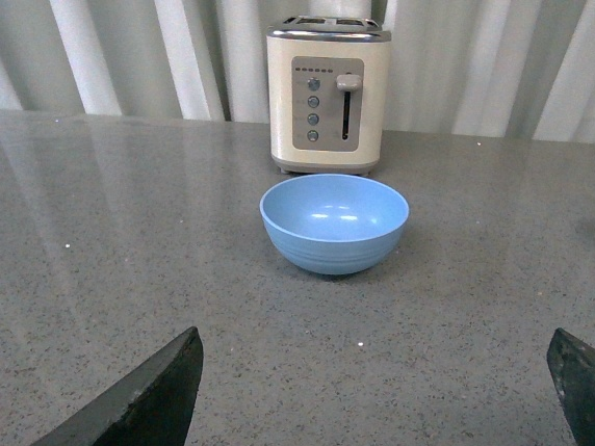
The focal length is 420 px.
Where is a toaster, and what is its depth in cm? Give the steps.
Location: (327, 61)
Endpoints: (269, 93), (385, 95)
Size in the image = √((385 - 269)² + (95 - 93)²) = 116 px
True size ≈ 14.8 cm
Depth = focal length × true size / size in the image = 420 × 14.8 / 116 = 53.6 cm
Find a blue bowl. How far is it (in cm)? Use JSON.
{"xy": [334, 224], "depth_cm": 44.9}
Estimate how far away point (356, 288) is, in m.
0.37
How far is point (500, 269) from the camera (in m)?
0.41
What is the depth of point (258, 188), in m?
0.54
